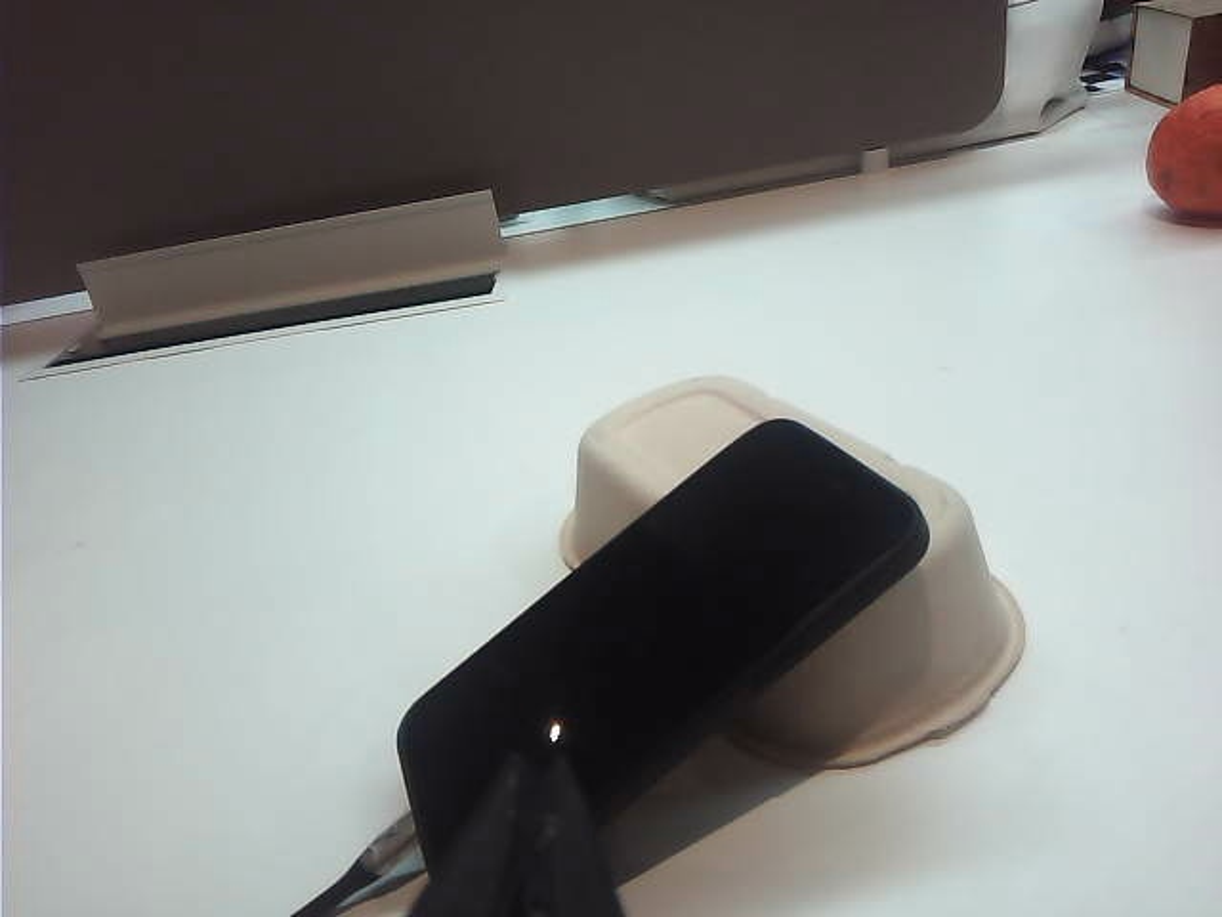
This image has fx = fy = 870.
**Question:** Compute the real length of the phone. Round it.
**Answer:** Roughly 16 centimetres.

